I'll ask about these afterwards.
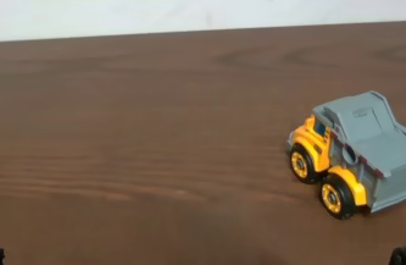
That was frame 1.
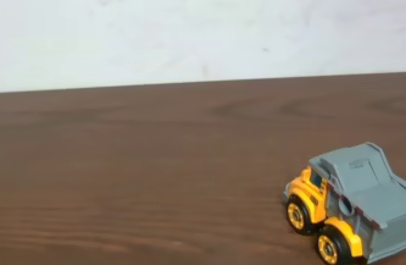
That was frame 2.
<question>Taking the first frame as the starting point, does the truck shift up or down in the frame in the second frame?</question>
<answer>down</answer>
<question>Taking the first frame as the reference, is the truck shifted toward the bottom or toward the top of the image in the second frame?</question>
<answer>toward the bottom</answer>
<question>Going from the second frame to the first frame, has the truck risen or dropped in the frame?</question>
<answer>risen</answer>
